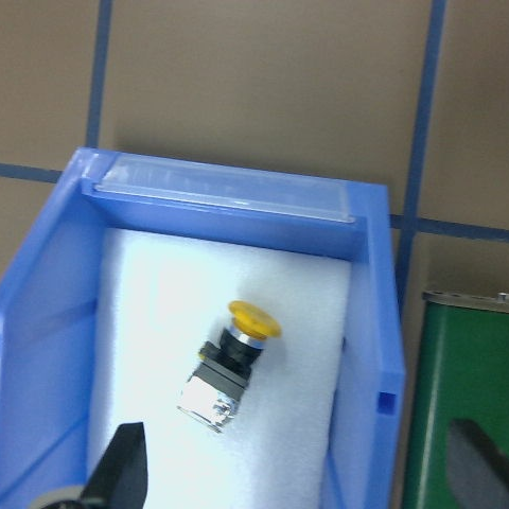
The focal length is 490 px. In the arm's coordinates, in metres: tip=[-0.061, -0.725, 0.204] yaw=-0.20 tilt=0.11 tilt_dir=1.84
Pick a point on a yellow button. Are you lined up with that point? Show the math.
Yellow button: pixel (252, 320)
Where the gripper would land: (287, 336)
Gap right in the image ≈ -0.022 m
Gap up in the image ≈ 0.017 m
Image right, in the arm's axes = (cos(yaw), sin(yaw)) = (cos(-0.20), sin(-0.20)) = (0.980, -0.199)
Image up, in the arm's axes = (-sin(yaw), cos(yaw)) = (0.199, 0.980)
Move = gap right × image right + gap up × image up = -0.022 × (0.980, -0.199) + 0.017 × (0.199, 0.980) = (-0.018, 0.021) m
New position = tip + move = (-0.061, -0.725) + (-0.018, 0.021) = (-0.079, -0.704) m
Distance to move = √((-0.018)² + 0.021²) = 0.028 m
Lined up (within 0.02 m)? 0.028 ≥ 0.02, so no
